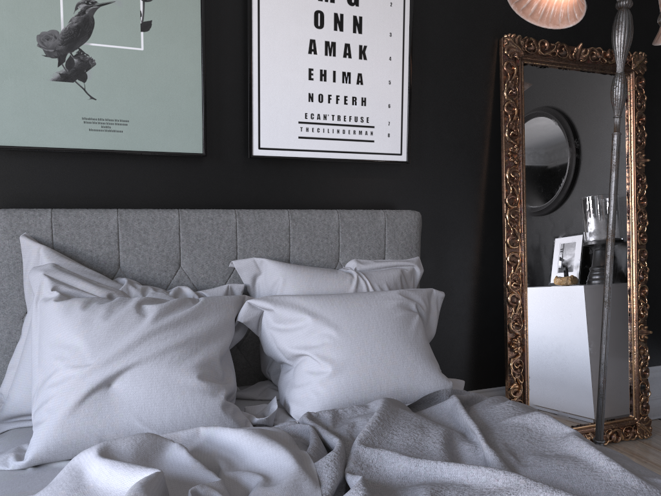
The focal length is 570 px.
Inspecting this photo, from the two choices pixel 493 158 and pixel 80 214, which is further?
pixel 493 158

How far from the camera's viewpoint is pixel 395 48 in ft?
8.79

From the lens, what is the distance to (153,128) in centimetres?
232

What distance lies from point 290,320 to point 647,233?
8.31 feet

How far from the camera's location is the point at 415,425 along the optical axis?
160cm

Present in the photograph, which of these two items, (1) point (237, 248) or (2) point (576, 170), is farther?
(2) point (576, 170)

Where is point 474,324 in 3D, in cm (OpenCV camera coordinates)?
(77, 35, 306)

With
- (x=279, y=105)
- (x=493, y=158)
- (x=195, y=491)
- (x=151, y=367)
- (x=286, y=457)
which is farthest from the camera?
(x=493, y=158)

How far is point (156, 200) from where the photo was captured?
94.5 inches

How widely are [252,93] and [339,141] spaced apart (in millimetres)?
446

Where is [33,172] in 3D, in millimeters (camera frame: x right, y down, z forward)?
(-1154, -336, 2223)

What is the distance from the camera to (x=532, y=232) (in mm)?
3000

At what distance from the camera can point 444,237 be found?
294cm

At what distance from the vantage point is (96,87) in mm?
2231

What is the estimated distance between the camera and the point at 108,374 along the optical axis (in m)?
1.67

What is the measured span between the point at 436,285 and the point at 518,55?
4.08 feet

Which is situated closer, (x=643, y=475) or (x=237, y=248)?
(x=643, y=475)

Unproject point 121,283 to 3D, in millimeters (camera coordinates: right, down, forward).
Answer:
(-778, 88, 2132)

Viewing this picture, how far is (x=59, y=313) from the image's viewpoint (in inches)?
70.9

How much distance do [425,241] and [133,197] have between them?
1.41 meters

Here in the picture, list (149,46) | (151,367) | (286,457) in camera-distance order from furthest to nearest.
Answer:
(149,46) > (151,367) > (286,457)

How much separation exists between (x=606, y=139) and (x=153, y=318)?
2.64 m

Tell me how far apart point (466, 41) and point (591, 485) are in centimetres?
224
